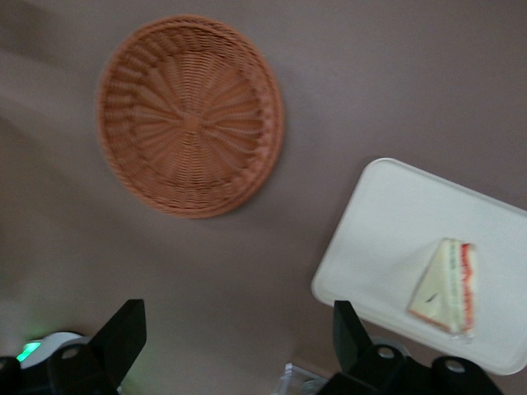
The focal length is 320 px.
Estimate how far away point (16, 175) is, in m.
0.592
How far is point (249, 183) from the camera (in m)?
0.484
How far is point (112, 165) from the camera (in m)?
0.508
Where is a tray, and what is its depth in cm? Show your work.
Position in the image: (388, 221)
Endpoints: (412, 339), (473, 191)
Apparent size = √((473 - 412)² + (339 - 191)²) = 160 px
True size ≈ 26.9 cm
Depth = focal length × true size / apparent size = 320 × 26.9 / 160 = 53.8 cm
